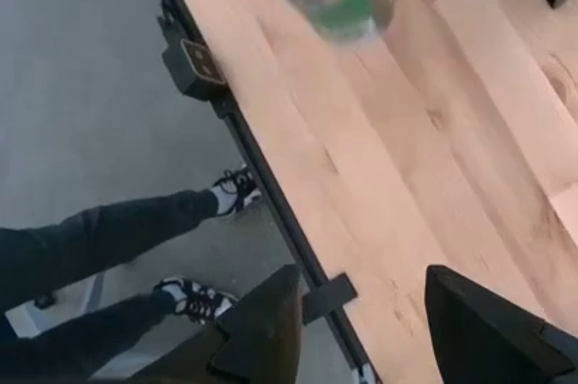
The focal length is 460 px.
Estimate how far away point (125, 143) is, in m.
1.49
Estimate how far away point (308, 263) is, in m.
0.43
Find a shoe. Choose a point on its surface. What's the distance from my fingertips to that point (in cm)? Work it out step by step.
Where the fingertips would meet: pixel (369, 282), depth ≈ 10.9 cm
Shoe: pixel (236, 184), depth ≈ 134.5 cm
Ahead = object depth - fingertip depth = 134.5 - 10.9 = 123.6 cm
Right of the fingertips ≈ -27.0 cm
Down from the fingertips ≈ -7.7 cm
Straight-line distance = √(ahead² + right² + down²) = √(123.6² + (-27.0)² + (-7.7)²) = 126.7 cm
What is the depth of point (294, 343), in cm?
9.1
